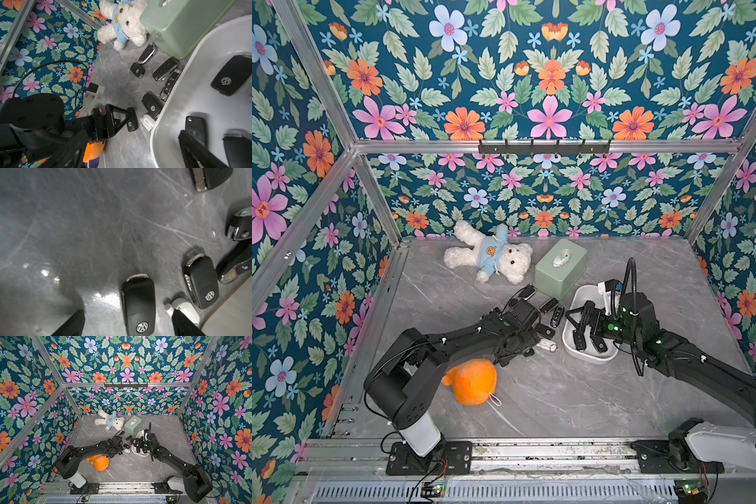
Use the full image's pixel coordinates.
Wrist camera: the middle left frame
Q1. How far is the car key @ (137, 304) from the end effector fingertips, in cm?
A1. 1.1

